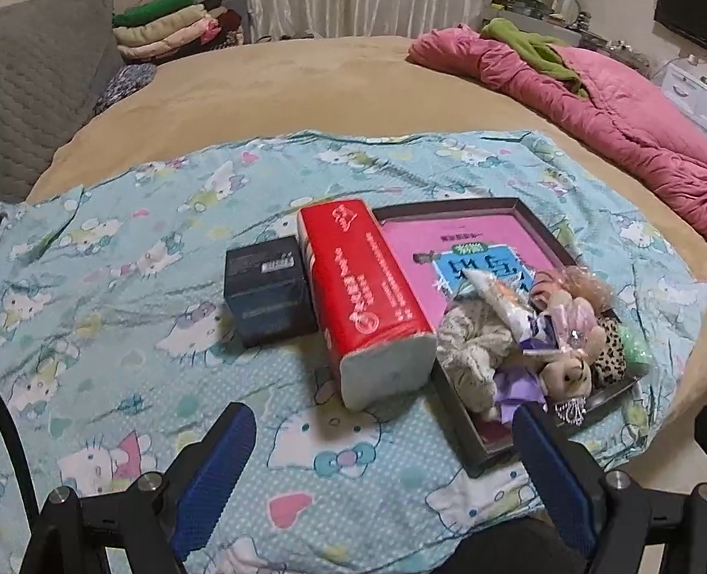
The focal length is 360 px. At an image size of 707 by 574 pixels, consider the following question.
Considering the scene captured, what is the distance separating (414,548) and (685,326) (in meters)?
0.447

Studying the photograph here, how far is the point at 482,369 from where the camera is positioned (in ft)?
0.810

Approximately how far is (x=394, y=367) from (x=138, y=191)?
54.4 centimetres

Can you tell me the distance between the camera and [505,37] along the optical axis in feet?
2.869

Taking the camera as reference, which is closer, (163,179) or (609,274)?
(609,274)

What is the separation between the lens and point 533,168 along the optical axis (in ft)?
1.956

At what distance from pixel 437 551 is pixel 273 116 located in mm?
804

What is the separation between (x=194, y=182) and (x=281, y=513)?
0.508 m

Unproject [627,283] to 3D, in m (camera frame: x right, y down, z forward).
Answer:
(0.377, -0.011, 0.391)

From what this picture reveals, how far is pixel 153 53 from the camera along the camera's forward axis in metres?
1.309

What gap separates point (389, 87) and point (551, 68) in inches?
21.17

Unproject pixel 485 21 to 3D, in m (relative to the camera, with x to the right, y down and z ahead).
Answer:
(1.096, -2.406, 2.397)

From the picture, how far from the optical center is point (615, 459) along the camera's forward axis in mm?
259

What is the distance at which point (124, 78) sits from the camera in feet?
3.510

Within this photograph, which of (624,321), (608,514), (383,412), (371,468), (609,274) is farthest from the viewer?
(609,274)

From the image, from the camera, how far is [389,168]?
0.559m

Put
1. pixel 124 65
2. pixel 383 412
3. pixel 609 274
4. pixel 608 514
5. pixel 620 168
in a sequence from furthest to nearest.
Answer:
pixel 124 65, pixel 620 168, pixel 609 274, pixel 383 412, pixel 608 514

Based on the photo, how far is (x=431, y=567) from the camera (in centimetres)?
21.2

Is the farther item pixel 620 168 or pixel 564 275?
pixel 620 168

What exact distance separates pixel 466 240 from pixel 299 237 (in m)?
0.216

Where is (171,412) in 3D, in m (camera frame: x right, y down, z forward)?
(-0.169, 0.111, 0.285)

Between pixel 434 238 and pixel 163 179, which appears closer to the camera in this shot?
pixel 434 238

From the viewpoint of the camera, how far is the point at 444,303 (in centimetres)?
36.7
